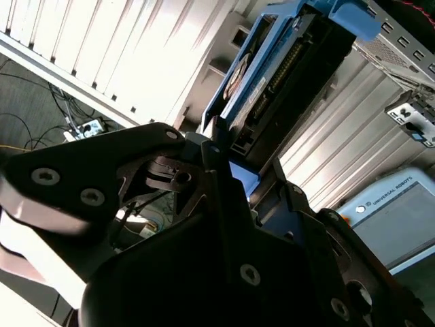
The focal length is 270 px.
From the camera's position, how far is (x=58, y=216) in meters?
0.063

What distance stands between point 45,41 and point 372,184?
63.4cm

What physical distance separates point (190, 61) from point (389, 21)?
28.8 cm

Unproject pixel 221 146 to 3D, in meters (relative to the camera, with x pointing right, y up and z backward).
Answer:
(0.002, 0.008, -0.127)

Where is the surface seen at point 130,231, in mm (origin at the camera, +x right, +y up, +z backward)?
(-565, -455, -1770)

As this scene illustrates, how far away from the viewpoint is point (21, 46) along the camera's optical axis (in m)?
0.455

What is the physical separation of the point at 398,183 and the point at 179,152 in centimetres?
51.3

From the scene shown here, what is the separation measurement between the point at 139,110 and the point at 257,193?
1.355 ft

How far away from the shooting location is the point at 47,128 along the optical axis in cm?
144.8

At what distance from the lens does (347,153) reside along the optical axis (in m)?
0.504

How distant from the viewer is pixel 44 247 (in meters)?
0.064

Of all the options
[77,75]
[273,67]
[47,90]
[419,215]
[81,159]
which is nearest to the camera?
[81,159]

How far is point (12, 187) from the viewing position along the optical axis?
62 mm

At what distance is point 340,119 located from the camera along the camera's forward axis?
0.474 m

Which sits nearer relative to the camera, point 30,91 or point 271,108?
point 271,108

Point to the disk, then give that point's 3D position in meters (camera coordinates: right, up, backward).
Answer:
[272, 75], at (0.025, 0.039, -0.122)

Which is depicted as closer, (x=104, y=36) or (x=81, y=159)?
(x=81, y=159)

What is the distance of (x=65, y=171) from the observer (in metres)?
0.072
